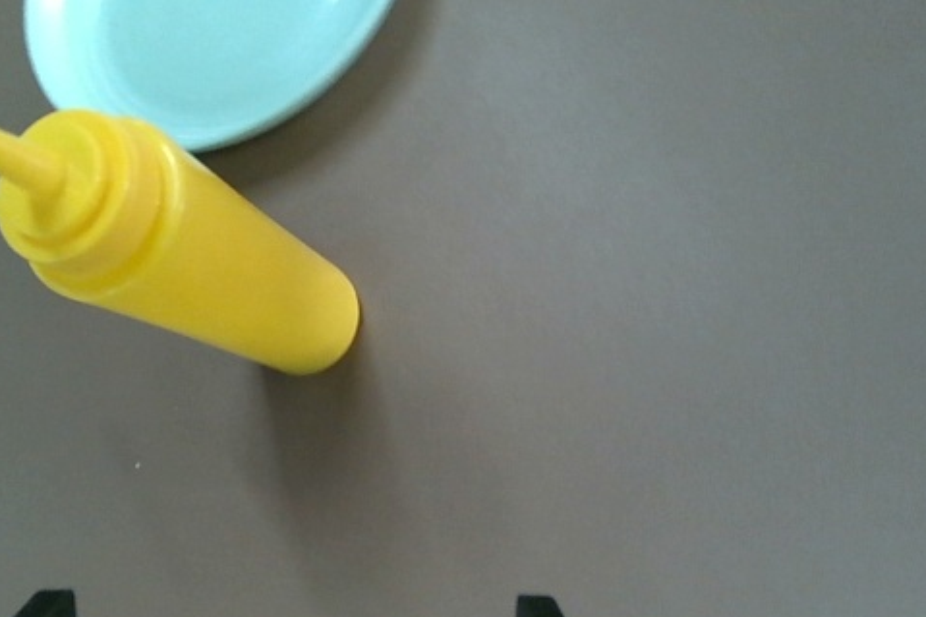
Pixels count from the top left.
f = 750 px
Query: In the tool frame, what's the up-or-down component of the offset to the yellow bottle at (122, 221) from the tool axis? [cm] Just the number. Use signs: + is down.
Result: -8.5
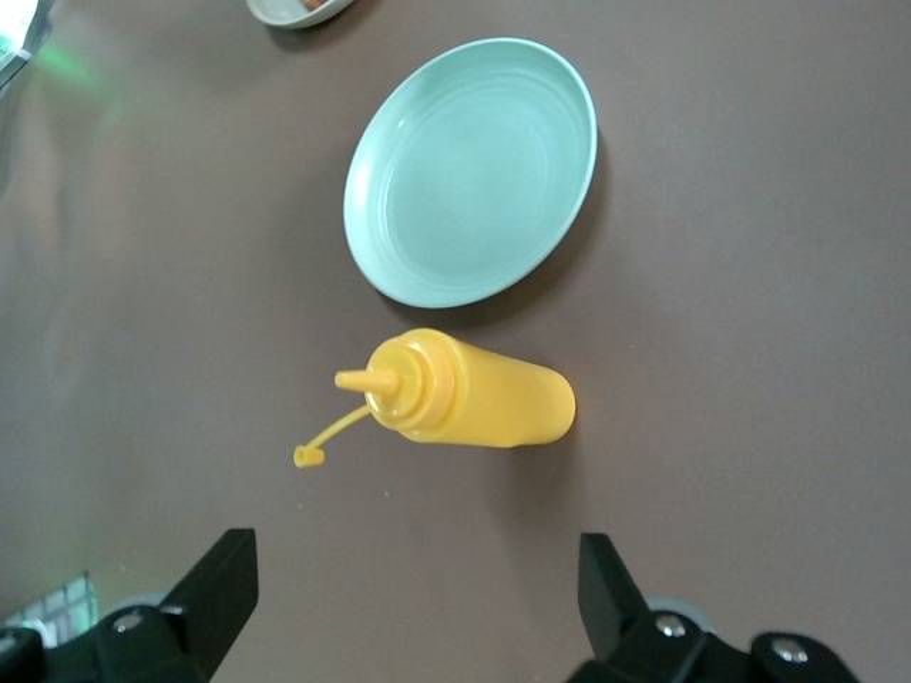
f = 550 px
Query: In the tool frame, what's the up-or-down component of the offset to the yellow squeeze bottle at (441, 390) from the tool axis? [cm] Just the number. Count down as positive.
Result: -3.7
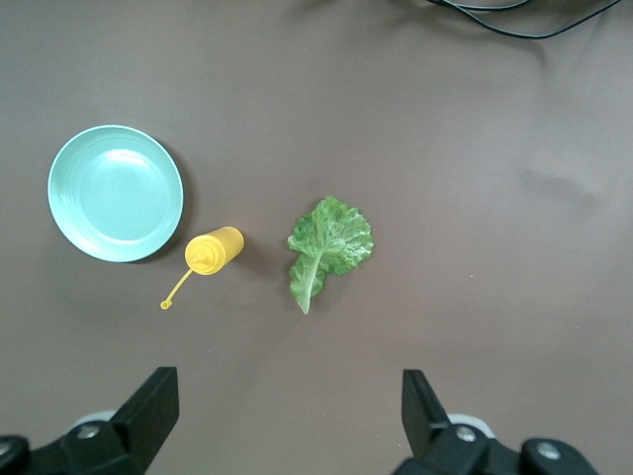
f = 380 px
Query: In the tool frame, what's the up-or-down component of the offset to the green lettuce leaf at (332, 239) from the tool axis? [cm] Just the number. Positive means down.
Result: -1.1
